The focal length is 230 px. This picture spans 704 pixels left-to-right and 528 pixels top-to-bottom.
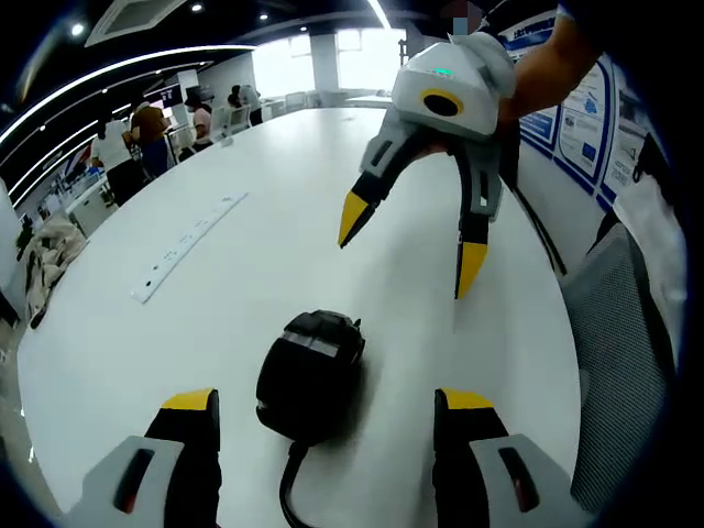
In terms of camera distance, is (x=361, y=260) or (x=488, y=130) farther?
(x=361, y=260)

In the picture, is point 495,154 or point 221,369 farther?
point 221,369

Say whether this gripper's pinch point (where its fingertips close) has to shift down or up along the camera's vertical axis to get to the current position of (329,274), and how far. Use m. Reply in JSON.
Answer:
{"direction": "up", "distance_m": 0.064}

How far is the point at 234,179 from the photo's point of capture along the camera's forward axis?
49.2 centimetres

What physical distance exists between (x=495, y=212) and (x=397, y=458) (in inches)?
8.05

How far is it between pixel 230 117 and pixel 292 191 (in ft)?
10.808

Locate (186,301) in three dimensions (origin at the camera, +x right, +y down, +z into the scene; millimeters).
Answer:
(-187, 28, 245)

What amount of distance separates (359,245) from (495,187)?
18.5 centimetres

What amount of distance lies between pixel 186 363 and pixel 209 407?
157 millimetres

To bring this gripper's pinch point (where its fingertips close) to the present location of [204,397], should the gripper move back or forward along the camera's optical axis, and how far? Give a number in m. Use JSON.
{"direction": "back", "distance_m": 0.035}

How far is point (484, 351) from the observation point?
187 mm

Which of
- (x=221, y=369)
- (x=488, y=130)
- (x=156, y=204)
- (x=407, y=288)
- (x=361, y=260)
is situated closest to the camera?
(x=488, y=130)

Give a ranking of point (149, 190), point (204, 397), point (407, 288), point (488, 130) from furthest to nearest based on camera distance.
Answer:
1. point (149, 190)
2. point (407, 288)
3. point (488, 130)
4. point (204, 397)

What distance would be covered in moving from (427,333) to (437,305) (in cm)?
3.8

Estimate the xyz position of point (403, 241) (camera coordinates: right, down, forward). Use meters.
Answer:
(0.088, -0.050, 0.298)

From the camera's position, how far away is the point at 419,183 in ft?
1.398

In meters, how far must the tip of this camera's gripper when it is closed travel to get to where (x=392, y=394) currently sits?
0.078

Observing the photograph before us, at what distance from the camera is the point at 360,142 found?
2.134 ft

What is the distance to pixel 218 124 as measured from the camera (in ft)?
7.528

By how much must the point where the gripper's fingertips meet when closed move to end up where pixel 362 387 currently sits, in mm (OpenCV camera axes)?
(18, 31, 62)

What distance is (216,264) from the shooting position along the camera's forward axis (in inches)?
11.29

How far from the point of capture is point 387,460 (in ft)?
0.440

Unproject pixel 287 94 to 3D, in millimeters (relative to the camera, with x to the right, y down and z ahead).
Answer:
(-1074, -4046, 3815)

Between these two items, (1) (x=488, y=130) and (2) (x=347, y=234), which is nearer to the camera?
(1) (x=488, y=130)

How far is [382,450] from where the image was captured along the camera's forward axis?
0.459 feet

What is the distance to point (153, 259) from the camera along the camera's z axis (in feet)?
1.016

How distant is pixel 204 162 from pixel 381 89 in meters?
4.748
